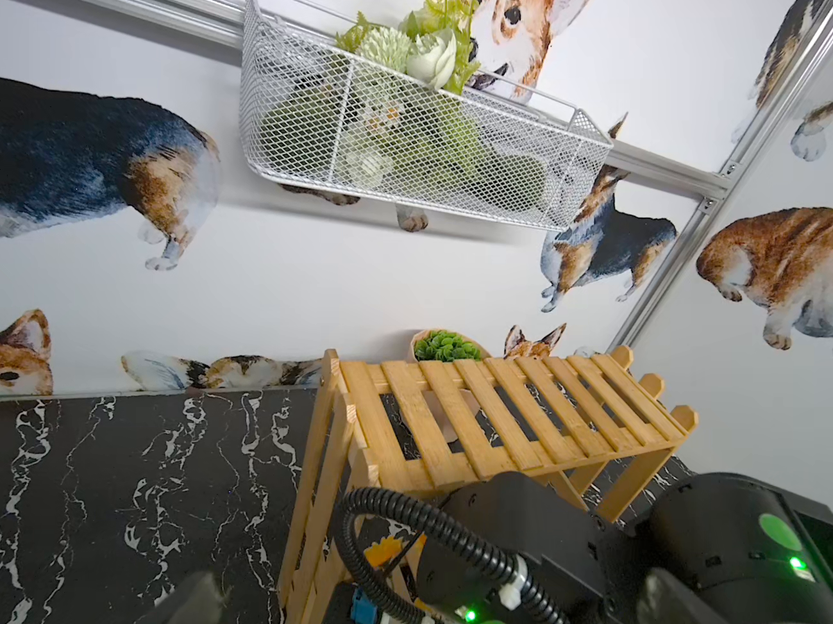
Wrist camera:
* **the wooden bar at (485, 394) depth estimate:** 30.7cm
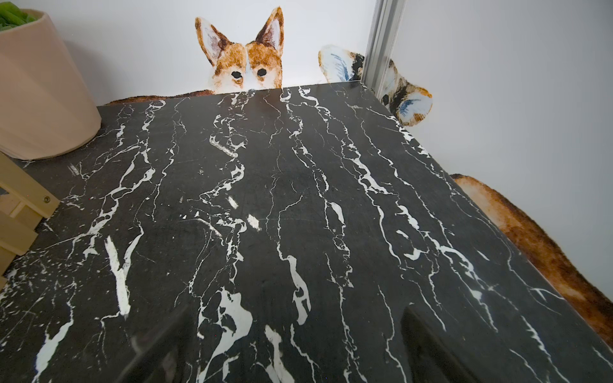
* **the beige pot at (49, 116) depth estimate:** 24.5cm
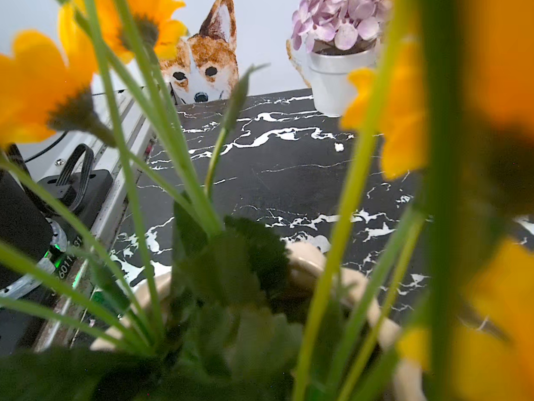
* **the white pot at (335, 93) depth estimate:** 28.8cm
